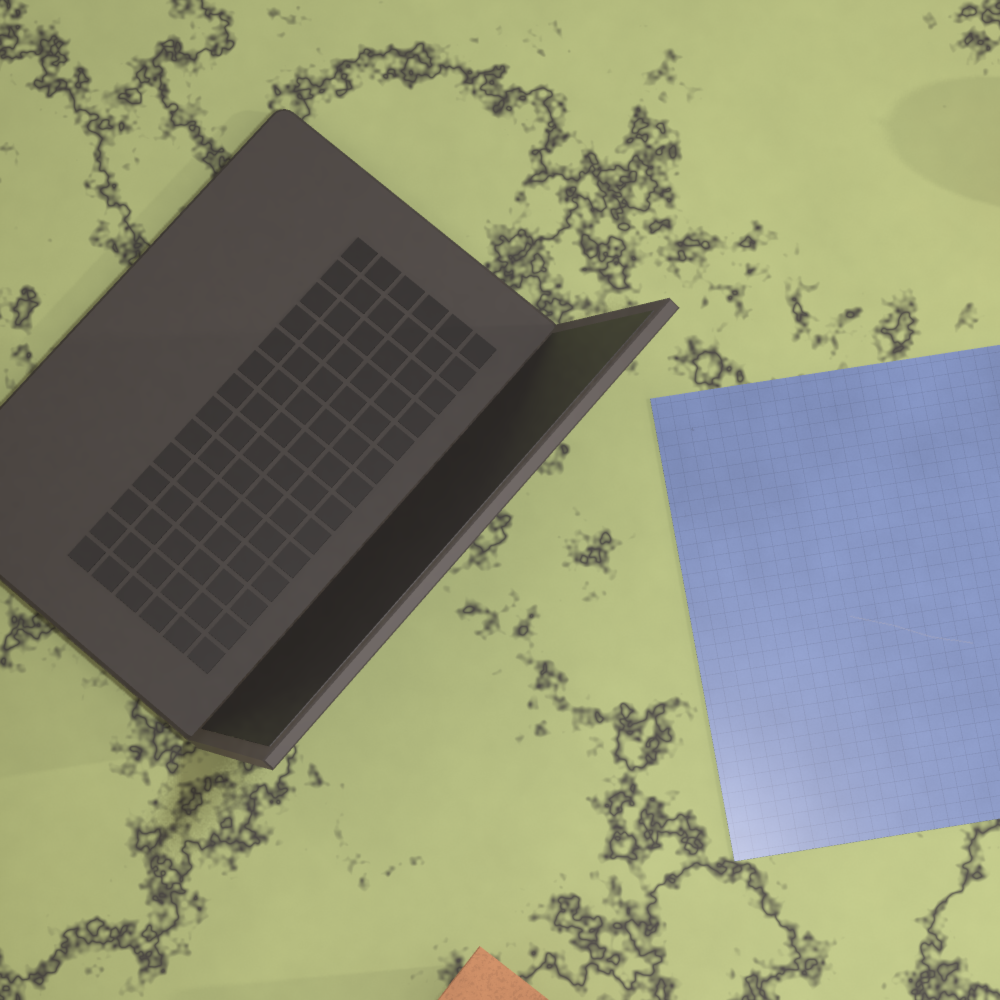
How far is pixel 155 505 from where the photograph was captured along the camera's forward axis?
1.922 m

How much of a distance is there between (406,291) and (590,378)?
0.766 feet

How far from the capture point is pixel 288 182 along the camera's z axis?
1.976 meters

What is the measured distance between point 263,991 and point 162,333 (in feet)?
1.316

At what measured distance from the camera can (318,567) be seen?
191.3cm

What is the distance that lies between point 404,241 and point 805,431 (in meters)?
0.270

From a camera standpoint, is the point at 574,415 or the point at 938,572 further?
the point at 938,572

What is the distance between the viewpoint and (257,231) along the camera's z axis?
196.8cm

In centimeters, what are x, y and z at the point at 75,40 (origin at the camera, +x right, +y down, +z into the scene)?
(-26.5, -28.7, 201.3)

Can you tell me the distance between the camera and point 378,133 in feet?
6.554

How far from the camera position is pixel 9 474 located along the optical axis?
1.926 metres

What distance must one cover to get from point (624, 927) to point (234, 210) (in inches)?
19.54

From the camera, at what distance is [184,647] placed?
6.228ft

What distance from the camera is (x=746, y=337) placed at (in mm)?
1964

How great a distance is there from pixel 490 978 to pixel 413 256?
45.3cm

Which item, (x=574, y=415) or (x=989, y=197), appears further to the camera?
(x=989, y=197)

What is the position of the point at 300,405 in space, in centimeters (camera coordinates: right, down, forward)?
(-12.0, -5.7, 193.8)

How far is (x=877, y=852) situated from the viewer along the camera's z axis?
188.2cm

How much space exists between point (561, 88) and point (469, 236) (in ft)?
0.372

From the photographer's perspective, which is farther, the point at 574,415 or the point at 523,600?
the point at 523,600

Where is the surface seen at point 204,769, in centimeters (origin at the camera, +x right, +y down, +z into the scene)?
(-17.4, 15.8, 189.3)
